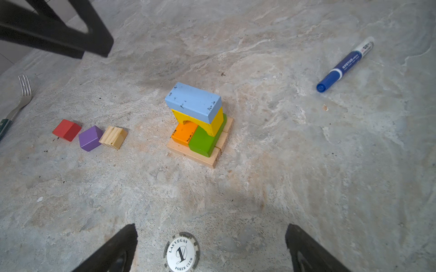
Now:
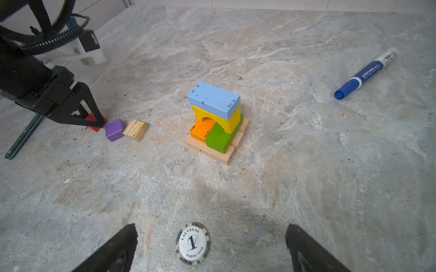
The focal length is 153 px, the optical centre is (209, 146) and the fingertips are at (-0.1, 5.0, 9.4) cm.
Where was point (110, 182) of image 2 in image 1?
[89, 196]
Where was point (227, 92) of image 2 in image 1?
[207, 93]
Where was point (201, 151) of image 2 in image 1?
[185, 155]
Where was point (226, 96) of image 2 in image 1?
[206, 98]
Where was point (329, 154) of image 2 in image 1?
[314, 149]
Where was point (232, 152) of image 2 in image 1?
[217, 154]
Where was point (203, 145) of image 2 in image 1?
[187, 149]
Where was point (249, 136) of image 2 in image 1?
[234, 136]
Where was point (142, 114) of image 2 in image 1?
[120, 118]
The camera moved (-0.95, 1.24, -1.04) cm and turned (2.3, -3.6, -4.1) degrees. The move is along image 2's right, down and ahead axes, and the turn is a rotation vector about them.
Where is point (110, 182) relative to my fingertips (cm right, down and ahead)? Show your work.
In image 1: (89, 196)
Lens distortion: small
Without the rotation = (89, 196) rotated by (-2.3, 3.6, 4.1) degrees = (99, 192)
Parallax in x = 99 - 110 = -11 px
Pixels from centre = 99 - 209 = -110 px
Depth = (focal length × move right - pixels from centre × move ahead) / parallax = (153 × (-0.95) - (-110) × (-1.04)) / (-11) = (-145.35 - 114.4) / (-11) = -259.75 / (-11) = 23.6 cm
Right of the camera ≈ -15.3 cm
Down from the camera ≈ 5.1 cm
From the fingertips = (right, down, depth) - fingertips = (-15.3, 5.1, 23.6) - (-0.1, 5.0, 9.4) = (-15.2, 0.1, 14.2) cm
Between the fingers? no
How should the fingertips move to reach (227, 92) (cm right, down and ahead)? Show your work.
In image 1: (207, 93)
Lens distortion: small
Without the rotation = (207, 93) rotated by (-2.3, 3.6, 4.1) degrees = (220, 100)
Parallax in y = 100 - 92 = 8 px, too small to triangulate
Depth by eye ≈ 18.6 cm
Right of the camera ≈ 2.2 cm
Down from the camera ≈ -6.1 cm
From the fingertips = (right, down, depth) - fingertips = (2.2, -6.1, 18.6) - (-0.1, 5.0, 9.4) = (2.3, -11.1, 9.2) cm
Between the fingers? no
